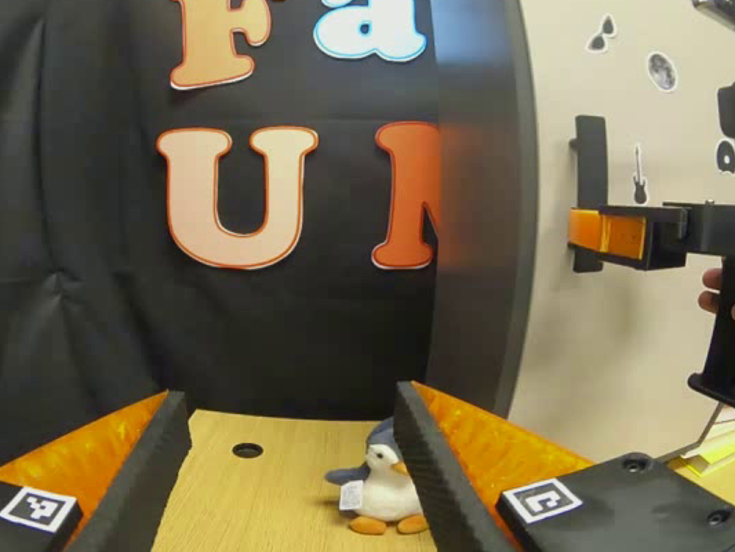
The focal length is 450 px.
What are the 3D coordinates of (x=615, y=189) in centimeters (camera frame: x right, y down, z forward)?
(24.4, -7.9, 37.3)

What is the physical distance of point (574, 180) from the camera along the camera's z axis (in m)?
0.364

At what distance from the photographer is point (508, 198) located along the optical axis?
1.352 ft

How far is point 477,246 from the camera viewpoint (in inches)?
20.33

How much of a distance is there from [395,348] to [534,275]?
1.732 ft

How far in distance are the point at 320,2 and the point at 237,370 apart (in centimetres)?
91.0

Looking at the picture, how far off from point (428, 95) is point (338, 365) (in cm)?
63.1

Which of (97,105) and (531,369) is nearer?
(531,369)

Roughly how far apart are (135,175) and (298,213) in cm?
35.5

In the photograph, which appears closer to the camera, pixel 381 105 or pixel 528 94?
pixel 528 94

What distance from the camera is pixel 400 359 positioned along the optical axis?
2.911 ft

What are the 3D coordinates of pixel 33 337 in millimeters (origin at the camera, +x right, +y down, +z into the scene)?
(-640, 176, 688)

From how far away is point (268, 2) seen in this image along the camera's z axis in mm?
732

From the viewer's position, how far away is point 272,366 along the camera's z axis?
2.895ft

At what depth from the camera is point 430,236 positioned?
81.5 cm

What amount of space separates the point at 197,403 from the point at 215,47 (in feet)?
2.939

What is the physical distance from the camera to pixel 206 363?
35.51 inches

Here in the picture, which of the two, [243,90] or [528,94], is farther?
[243,90]

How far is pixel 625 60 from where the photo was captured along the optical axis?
344 millimetres

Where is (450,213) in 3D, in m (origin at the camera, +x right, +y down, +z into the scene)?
(0.124, -0.101, 0.638)

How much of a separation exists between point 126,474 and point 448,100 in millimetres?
639
